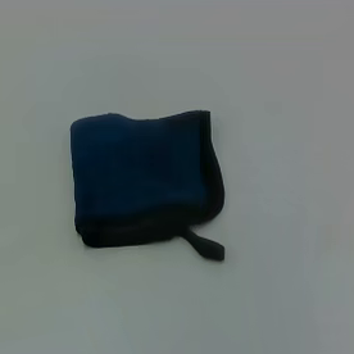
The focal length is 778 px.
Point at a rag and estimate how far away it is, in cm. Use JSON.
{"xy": [144, 176], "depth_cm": 58.3}
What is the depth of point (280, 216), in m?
0.562
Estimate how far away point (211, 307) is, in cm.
53.0
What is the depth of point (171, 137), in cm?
60.3
